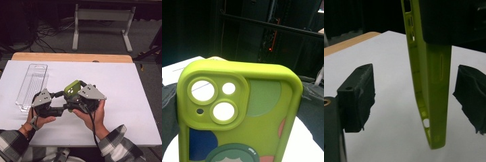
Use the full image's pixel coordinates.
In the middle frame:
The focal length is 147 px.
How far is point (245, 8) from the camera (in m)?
1.445
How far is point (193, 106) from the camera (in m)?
0.083
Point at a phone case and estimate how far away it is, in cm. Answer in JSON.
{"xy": [237, 115], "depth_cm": 8.6}
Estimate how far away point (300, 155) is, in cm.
26.8
